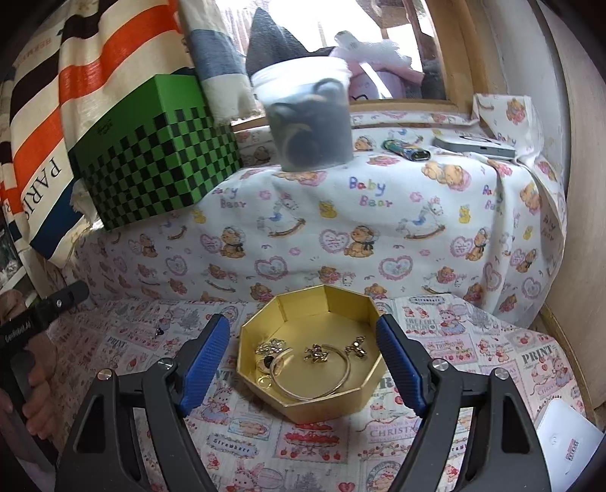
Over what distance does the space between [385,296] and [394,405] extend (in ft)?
0.434

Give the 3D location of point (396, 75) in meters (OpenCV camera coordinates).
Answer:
(0.154, -0.297, 0.275)

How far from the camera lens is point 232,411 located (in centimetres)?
15.9

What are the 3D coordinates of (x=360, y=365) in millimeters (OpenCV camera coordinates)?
(49, 95, 181)

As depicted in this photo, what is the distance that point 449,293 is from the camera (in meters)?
0.233

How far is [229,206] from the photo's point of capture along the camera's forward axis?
0.214 metres

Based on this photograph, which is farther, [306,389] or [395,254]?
[395,254]

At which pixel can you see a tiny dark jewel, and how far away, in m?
(159,331), 0.252 m

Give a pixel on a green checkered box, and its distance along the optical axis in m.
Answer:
(152, 151), 0.164 m

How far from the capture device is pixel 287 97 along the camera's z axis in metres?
0.165

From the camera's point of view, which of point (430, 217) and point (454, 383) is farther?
point (430, 217)

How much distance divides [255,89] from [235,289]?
0.226m

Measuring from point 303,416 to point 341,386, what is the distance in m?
0.045

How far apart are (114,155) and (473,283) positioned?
1.394ft

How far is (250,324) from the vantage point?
20.2 centimetres

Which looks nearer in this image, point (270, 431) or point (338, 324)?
point (270, 431)

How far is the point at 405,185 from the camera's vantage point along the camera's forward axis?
174mm

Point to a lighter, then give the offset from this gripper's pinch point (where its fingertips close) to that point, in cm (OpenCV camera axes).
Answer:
(407, 149), offset (9.8, -13.7, 6.0)

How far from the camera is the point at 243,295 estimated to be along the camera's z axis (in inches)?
11.09

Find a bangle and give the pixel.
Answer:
(341, 382)

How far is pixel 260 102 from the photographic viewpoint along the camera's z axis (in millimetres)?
187
